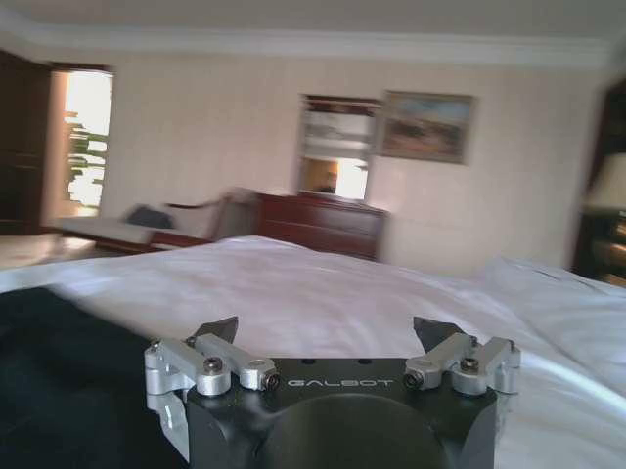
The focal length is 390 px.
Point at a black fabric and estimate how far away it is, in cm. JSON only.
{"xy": [142, 215], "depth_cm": 382.6}
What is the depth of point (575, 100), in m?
3.180
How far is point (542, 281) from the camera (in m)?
1.005
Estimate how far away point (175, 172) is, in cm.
412.2
